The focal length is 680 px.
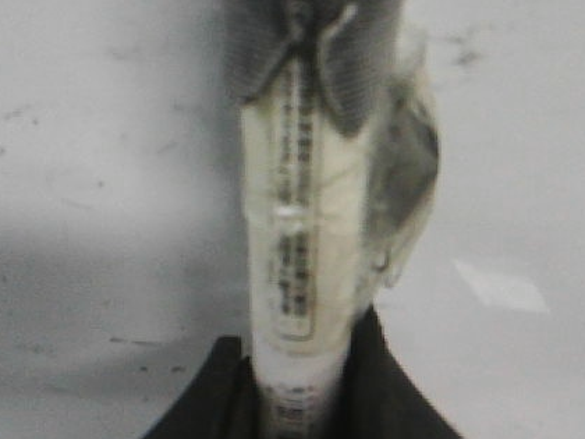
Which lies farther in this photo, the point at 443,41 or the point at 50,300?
the point at 50,300

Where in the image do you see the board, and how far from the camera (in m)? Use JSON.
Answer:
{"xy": [581, 140], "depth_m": 0.108}

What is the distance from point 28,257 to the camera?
0.419 ft

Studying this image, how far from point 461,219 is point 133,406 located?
0.081 metres

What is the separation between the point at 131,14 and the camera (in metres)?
0.102

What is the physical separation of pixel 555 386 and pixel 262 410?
0.063m

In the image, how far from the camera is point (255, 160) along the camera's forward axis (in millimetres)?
86

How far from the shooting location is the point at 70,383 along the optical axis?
14.5 cm

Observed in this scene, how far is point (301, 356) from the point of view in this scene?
102 mm

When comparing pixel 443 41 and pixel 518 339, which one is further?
pixel 518 339

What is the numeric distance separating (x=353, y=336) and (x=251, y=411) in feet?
0.068

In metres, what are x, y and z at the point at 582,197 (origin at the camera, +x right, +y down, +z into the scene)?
(0.048, -0.004, 0.113)

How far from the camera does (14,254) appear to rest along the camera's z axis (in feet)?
0.419

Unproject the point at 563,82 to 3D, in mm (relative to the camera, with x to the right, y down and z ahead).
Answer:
(41, -20, 103)

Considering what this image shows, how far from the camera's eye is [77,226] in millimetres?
123

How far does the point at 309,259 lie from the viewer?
93mm

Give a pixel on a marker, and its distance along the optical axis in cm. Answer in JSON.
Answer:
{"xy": [295, 251], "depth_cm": 9.2}

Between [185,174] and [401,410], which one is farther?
[185,174]

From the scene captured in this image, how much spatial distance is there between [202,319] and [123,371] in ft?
0.076
